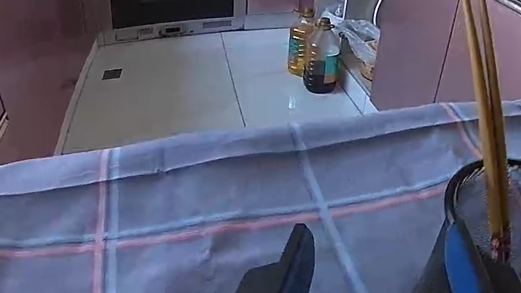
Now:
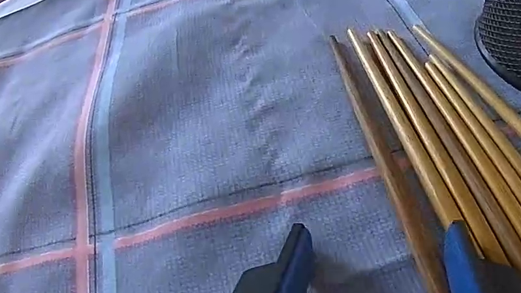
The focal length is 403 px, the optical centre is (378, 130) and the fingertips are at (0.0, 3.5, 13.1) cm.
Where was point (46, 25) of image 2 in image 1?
[39, 226]
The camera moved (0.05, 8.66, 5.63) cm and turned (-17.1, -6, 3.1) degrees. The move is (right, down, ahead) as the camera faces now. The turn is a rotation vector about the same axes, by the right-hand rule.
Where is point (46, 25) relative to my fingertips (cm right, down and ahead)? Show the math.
In image 1: (39, 226)
Lens distortion: too large to triangulate
Estimated depth ≈ 19.8 cm
Right of the camera ≈ -22.8 cm
Down from the camera ≈ -7.2 cm
From the fingertips = (right, down, depth) − fingertips = (-22.8, -7.2, 19.8) − (0.0, 3.5, 13.1) = (-22.8, -10.7, 6.7) cm
Between the fingers? no
